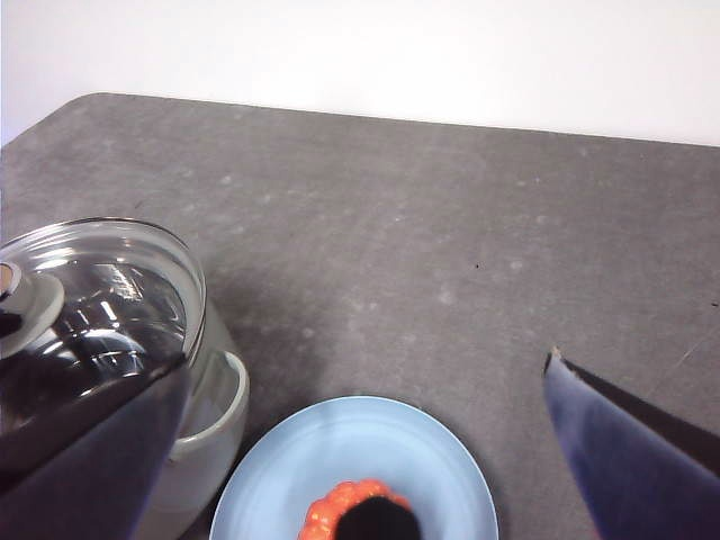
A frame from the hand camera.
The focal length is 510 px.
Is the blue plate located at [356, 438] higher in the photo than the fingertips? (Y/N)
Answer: N.
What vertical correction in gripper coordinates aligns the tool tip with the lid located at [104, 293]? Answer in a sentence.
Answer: Move the gripper 104mm down.
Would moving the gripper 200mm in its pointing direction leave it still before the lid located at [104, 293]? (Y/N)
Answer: Y
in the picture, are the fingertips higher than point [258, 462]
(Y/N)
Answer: Y.
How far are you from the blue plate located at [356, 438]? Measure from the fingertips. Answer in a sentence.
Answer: It measures 309mm.
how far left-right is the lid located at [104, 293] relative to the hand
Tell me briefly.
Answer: Probably 225mm left.
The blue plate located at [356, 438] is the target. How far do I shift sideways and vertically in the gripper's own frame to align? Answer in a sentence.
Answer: You'd move 10mm left and 211mm down.
